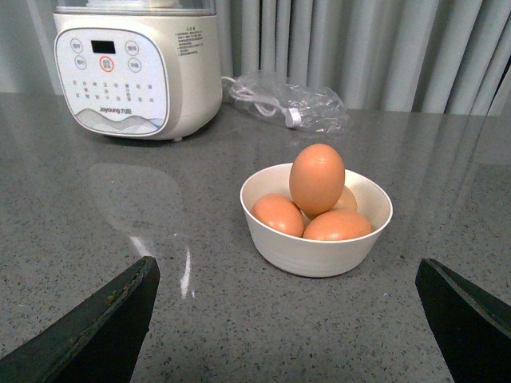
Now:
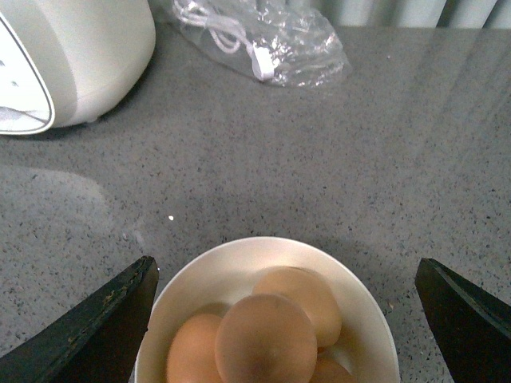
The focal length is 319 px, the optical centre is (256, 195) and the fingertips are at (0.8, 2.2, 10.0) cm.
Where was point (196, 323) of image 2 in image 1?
[266, 198]
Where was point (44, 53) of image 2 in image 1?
[174, 83]
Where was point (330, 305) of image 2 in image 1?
[350, 199]
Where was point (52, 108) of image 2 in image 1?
[167, 117]
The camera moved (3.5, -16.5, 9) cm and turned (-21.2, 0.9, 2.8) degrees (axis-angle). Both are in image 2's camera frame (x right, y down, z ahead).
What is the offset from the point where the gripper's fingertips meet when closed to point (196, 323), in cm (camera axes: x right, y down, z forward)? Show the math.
Match in image 1: (266, 198)
Lens distortion: small
Without the rotation = (266, 198) rotated by (21.2, -0.9, -2.8) degrees = (259, 74)
Disparity in y = 74 − 323 = -249 px
Pixels from centre = 74 − 195 = -121 px
Depth = (focal length × move down − pixels from centre × move ahead) / disparity = (319 × (-16.5) − (-121) × 9) / (-249) = (-5263.5 − (-1089)) / (-249) = -4174.5 / (-249) = 16.8 cm
Right of the camera = (x − centre x) × depth / focal length = (196 − 256) × 16.8 / 319 = -3.2 cm
Down from the camera = (y − centre y) × depth / focal length = (323 − 195) × 16.8 / 319 = 6.7 cm
From the fingertips = (right, down, depth) − fingertips = (-3.2, 6.7, 16.8) − (0.8, 2.2, 10.0) = (-4.0, 4.5, 6.8) cm
Between the fingers? no
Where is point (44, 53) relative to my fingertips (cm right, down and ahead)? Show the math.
Match in image 1: (174, 83)
Lens distortion: small
Without the rotation = (174, 83) rotated by (21.2, -0.9, -2.8) degrees = (138, -73)
Disparity in y = -73 − 53 = -126 px
Pixels from centre = -73 − 195 = -268 px
Depth = (focal length × move down − pixels from centre × move ahead) / disparity = (319 × (-16.5) − (-268) × 9) / (-126) = (-5263.5 − (-2412)) / (-126) = -2851.5 / (-126) = 22.6 cm
Right of the camera ≈ -15.2 cm
Down from the camera ≈ -10.2 cm
From the fingertips = (right, down, depth) − fingertips = (-15.2, -10.2, 22.6) − (0.8, 2.2, 10.0) = (-16.0, -12.4, 12.6) cm
Between the fingers? no
